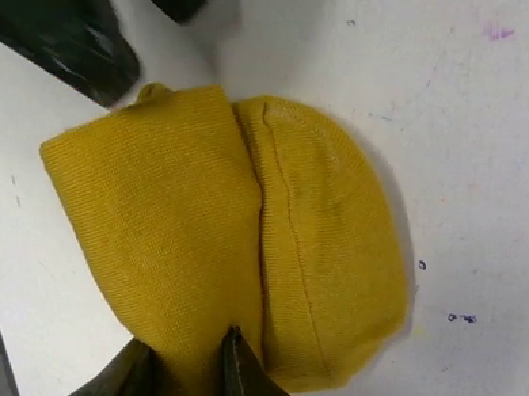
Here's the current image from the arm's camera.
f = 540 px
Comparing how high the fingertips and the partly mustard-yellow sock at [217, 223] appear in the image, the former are lower.
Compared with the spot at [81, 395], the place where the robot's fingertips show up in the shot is higher.
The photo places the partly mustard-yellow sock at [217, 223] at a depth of 5 inches.
